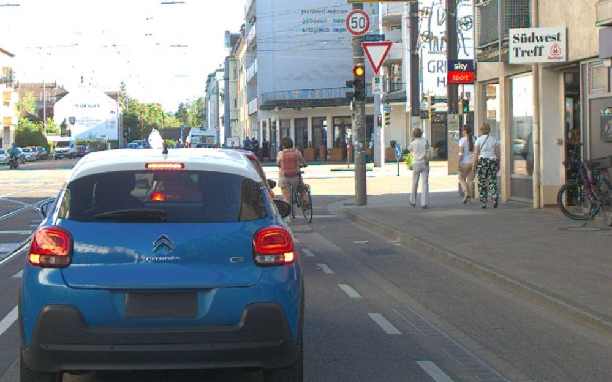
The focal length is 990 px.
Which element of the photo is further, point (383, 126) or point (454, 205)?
point (383, 126)

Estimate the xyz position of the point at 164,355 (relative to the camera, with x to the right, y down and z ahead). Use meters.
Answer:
(-0.78, 0.86, 5.44)

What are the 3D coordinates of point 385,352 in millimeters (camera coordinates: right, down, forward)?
(586, 1147, 7473)

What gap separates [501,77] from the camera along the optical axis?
70.5ft

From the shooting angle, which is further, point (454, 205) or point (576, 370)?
point (454, 205)

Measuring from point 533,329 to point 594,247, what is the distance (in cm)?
476

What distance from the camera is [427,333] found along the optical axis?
324 inches

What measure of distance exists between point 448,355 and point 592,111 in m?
10.4

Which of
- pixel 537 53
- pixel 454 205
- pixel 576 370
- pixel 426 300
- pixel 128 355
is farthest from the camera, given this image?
pixel 454 205

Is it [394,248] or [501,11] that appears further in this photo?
[501,11]

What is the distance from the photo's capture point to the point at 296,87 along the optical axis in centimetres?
7384

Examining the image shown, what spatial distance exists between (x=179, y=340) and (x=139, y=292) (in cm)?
33

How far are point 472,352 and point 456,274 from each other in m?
4.02

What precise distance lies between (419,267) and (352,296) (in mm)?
2172

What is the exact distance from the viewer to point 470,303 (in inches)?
374

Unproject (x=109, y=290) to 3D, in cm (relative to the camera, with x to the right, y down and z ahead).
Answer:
(-109, 53, 549)

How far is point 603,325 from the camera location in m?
8.23

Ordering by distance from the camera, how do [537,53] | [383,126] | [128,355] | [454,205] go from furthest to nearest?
[383,126]
[454,205]
[537,53]
[128,355]

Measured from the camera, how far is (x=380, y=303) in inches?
386

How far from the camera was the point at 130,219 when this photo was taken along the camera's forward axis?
18.3ft

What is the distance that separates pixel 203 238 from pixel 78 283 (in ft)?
2.40

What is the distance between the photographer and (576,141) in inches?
761

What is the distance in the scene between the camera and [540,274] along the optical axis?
34.5 ft
